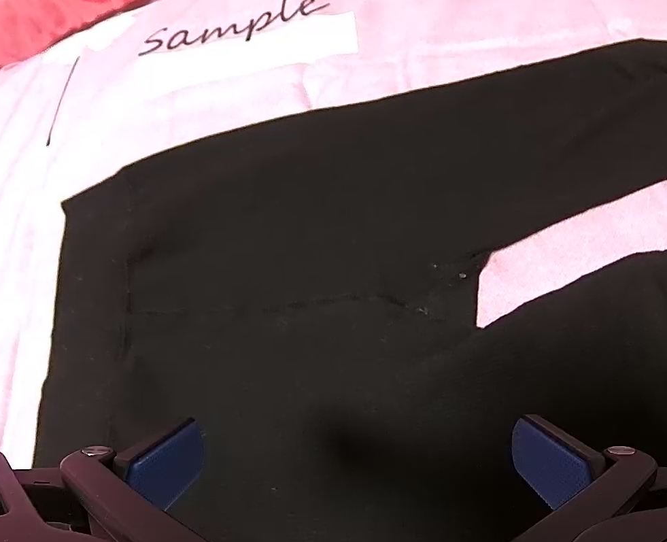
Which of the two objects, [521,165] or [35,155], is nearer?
[521,165]

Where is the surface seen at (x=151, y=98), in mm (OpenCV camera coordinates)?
(-156, -148, 399)

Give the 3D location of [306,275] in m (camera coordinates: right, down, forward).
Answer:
(-0.016, 0.002, 0.303)

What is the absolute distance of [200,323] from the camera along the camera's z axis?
30.2cm

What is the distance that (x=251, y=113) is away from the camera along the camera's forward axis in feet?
1.229

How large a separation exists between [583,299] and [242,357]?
0.189m

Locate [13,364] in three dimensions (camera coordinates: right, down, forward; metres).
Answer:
(-0.242, 0.067, 0.323)

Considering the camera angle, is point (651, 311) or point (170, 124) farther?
point (170, 124)

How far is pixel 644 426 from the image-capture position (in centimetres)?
20.3

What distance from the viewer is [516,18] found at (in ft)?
1.182

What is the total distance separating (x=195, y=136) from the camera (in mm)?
375

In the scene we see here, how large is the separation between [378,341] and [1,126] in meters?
0.446

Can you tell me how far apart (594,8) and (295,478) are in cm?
42.4

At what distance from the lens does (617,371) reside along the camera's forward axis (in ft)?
0.703

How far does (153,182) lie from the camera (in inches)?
14.05

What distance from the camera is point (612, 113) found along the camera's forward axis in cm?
30.4

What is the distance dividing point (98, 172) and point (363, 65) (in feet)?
0.750

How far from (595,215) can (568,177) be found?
0.101ft

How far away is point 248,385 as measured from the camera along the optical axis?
0.908ft

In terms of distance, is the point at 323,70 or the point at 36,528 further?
the point at 323,70

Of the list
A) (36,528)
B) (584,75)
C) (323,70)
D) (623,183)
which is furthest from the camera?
(323,70)

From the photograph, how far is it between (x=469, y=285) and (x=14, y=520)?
0.838 feet

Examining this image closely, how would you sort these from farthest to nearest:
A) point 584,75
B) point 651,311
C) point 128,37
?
point 128,37 → point 584,75 → point 651,311
